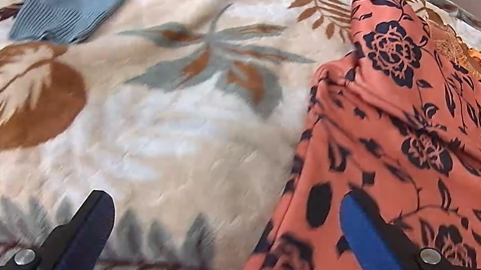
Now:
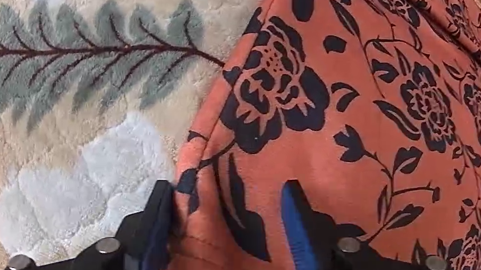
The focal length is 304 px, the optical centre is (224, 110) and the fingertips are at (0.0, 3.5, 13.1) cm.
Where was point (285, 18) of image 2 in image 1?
[297, 230]
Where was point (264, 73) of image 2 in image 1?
out of view
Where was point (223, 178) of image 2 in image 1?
out of view
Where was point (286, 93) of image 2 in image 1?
out of view
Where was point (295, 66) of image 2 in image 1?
out of view
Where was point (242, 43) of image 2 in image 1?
[250, 266]
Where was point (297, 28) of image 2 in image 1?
[309, 238]
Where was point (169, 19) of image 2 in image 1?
[184, 239]
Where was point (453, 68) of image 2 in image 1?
out of view
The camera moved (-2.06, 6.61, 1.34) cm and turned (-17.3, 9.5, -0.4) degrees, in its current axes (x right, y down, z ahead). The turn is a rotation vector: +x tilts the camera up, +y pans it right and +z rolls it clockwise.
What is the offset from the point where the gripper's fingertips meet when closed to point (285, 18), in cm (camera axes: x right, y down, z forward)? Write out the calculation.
Match in image 1: (297, 230)
Lens distortion: too large to triangulate
Estimated depth ≈ 15.6 cm
Right of the camera ≈ 3.3 cm
Down from the camera ≈ -5.0 cm
From the fingertips = (right, down, depth) - fingertips = (3.3, -5.0, 15.6) - (0.0, 3.5, 13.1) = (3.3, -8.5, 2.5) cm
If I closed now, would that point be between the fingertips? no
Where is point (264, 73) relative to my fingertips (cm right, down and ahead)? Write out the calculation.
Match in image 1: out of view, so can't triangulate
Estimated depth ≈ 13.9 cm
Right of the camera = (x - centre x) × depth / focal length = (264 - 224) × 13.9 / 304 = 1.8 cm
Down from the camera = (y - centre y) × depth / focal length = (73 - 110) × 13.9 / 304 = -1.7 cm
From the fingertips = (right, down, depth) - fingertips = (1.8, -1.7, 13.9) - (0.0, 3.5, 13.1) = (1.8, -5.2, 0.8) cm
If I closed now, would that point be between the fingertips? no
